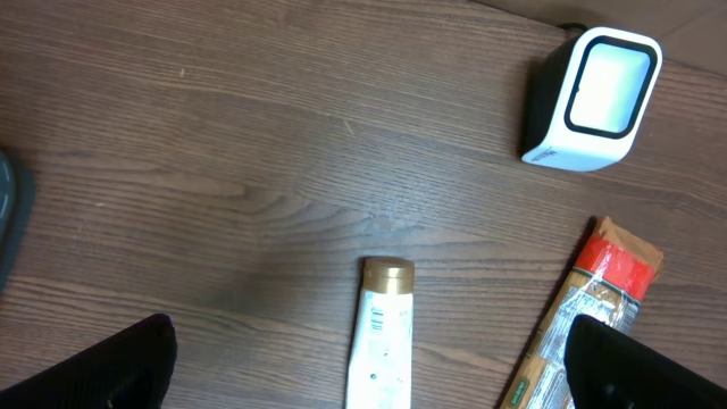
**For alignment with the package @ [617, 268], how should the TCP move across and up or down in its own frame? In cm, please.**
Right 26.4 cm, down 15.5 cm.

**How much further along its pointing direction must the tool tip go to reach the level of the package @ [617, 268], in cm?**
24.4 cm.

